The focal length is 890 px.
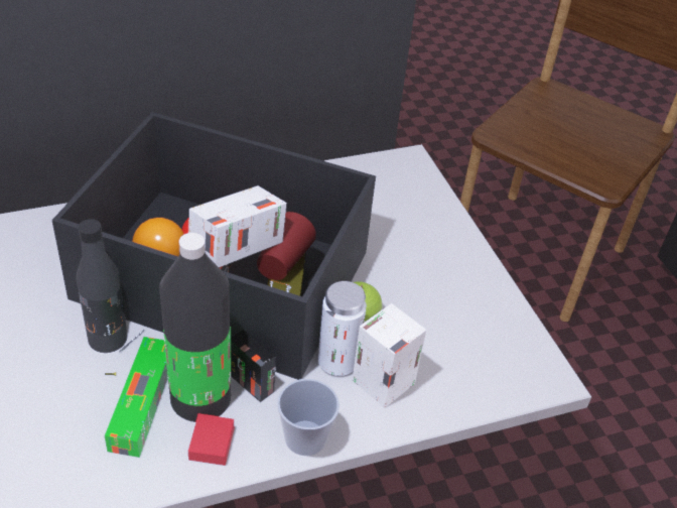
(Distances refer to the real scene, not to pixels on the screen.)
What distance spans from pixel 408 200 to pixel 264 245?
402 millimetres

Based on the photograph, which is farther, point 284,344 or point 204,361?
point 284,344

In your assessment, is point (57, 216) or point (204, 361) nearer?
point (204, 361)

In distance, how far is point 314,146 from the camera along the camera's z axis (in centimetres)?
185.2

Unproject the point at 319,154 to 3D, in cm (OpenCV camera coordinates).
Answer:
(-3.9, -20.9, 187.1)

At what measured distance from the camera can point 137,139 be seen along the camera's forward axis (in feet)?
4.755

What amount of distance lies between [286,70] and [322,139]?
19.9 centimetres

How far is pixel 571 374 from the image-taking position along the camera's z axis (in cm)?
136.9

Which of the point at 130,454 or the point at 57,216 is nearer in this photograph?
the point at 130,454

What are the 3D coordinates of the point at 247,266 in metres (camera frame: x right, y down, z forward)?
(-0.152, 0.021, 1.478)

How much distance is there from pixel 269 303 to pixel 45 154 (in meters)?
0.660

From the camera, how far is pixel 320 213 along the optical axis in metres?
1.492

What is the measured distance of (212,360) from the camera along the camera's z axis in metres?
1.167

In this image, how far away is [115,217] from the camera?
1.455 metres

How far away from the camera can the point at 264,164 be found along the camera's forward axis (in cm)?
146.6

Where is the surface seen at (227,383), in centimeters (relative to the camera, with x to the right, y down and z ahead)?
(-15.5, 18.0, 123.4)

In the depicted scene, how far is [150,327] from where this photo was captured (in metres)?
1.367

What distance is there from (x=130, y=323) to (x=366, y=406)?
390 millimetres

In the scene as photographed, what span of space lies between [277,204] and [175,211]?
321 mm

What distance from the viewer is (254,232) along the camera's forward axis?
50.97 inches

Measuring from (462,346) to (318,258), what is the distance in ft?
0.942
